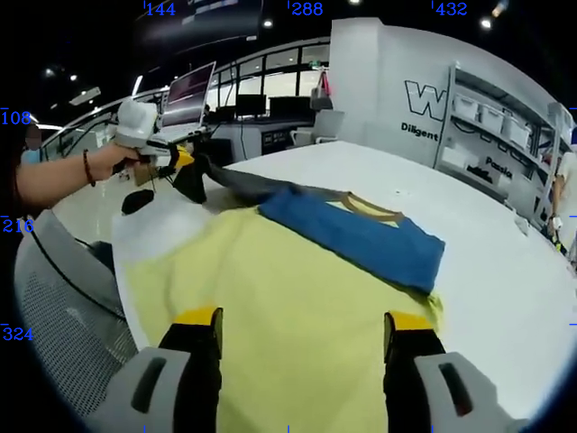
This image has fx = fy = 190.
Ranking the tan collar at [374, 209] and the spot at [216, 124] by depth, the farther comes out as the spot at [216, 124].
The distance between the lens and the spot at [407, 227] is 31 centimetres.
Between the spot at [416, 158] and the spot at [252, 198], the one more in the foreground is the spot at [252, 198].
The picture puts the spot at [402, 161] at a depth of 82 centimetres.
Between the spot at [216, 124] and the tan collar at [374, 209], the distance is 282 centimetres.
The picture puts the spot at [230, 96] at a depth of 412 centimetres.
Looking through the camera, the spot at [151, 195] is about 37 centimetres away.
